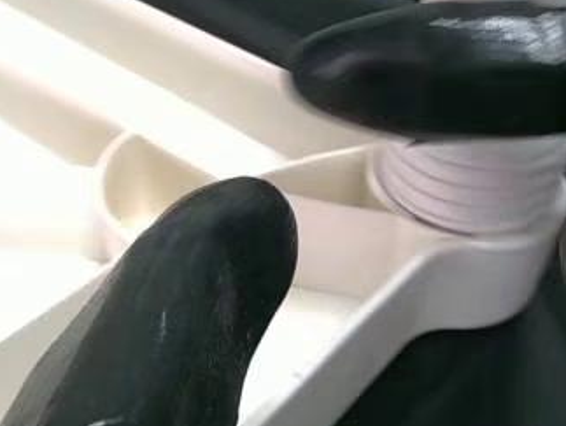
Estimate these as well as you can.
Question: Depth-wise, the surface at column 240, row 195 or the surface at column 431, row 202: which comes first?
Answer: the surface at column 240, row 195

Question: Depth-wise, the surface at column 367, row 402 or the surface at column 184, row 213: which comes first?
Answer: the surface at column 184, row 213

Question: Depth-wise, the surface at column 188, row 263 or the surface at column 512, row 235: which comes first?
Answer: the surface at column 188, row 263

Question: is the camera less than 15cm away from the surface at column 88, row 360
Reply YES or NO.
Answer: YES

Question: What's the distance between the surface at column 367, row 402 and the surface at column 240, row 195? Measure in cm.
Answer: roughly 11.6cm

